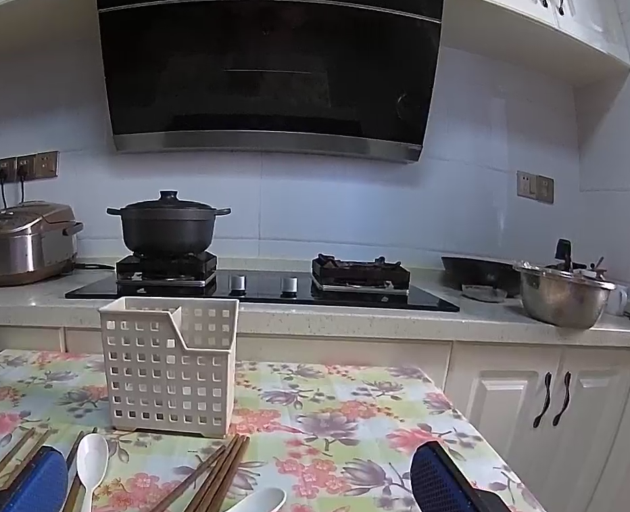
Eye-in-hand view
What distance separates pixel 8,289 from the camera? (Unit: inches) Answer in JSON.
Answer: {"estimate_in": 32}
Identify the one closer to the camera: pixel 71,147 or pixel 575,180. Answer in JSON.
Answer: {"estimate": "pixel 71,147"}
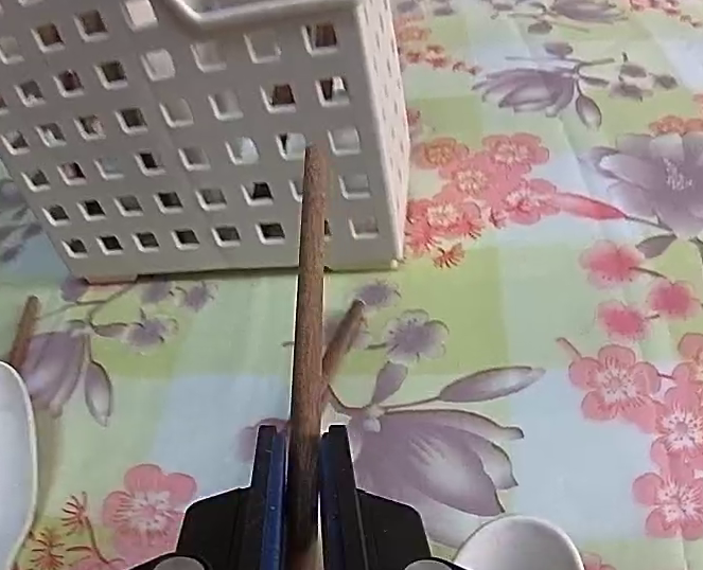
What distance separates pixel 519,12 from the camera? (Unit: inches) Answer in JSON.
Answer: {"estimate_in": 15}
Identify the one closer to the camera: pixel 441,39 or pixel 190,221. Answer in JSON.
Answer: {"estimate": "pixel 190,221"}
